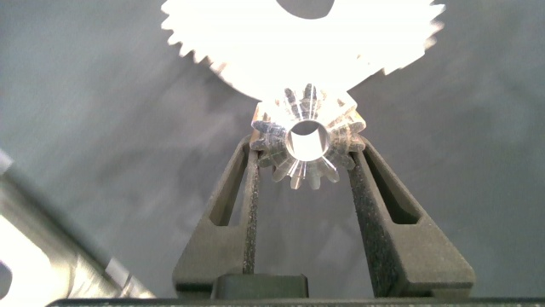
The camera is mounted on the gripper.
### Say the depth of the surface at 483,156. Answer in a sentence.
Its depth is about 193 mm.

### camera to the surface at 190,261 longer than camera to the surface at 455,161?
No

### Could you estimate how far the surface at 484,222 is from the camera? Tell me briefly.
Around 206 mm.

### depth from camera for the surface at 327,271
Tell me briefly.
217 mm from the camera.

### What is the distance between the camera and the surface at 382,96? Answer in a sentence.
Its depth is about 182 mm.

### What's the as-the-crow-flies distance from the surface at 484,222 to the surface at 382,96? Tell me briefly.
~126 mm

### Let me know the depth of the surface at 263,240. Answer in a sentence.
It's about 210 mm away.

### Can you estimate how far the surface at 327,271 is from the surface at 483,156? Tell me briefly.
About 141 mm.

